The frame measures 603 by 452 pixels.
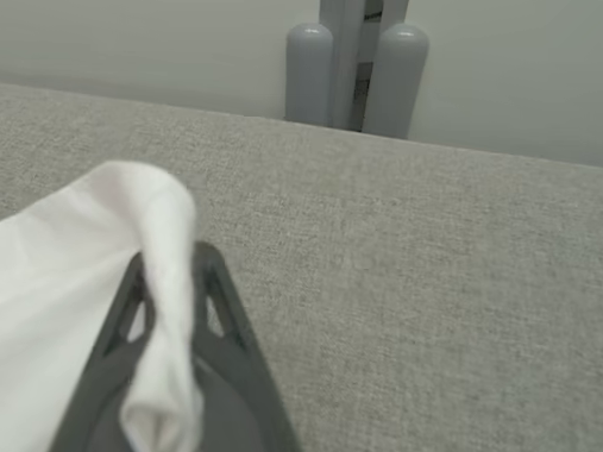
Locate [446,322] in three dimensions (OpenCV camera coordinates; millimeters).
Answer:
(44, 30, 203)

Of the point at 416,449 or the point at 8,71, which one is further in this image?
the point at 8,71

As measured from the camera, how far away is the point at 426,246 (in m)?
0.223

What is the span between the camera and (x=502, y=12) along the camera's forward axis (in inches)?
18.04

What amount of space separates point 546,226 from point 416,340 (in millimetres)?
72

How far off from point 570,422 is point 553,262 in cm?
5.7

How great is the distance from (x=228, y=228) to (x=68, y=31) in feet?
1.336

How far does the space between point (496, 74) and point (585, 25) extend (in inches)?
2.77

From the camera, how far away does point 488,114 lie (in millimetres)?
538

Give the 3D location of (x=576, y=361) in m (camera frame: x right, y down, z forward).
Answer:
(0.079, 0.039, 0.199)

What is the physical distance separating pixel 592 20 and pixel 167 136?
0.345m

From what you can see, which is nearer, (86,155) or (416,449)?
(416,449)

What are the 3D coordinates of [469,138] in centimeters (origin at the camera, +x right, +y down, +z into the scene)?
(14.5, -7.9, 56.1)

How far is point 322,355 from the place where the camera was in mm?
191

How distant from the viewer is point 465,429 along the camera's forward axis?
182 mm

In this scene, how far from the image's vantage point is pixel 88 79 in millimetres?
568

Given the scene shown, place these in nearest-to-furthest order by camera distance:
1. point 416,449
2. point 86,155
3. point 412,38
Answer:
1. point 416,449
2. point 86,155
3. point 412,38

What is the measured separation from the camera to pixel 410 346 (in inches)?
7.73

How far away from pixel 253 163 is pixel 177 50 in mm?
326

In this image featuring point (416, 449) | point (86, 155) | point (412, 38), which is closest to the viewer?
point (416, 449)

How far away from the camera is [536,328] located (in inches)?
8.09

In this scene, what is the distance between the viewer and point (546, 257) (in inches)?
8.83

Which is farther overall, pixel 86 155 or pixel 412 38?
pixel 412 38
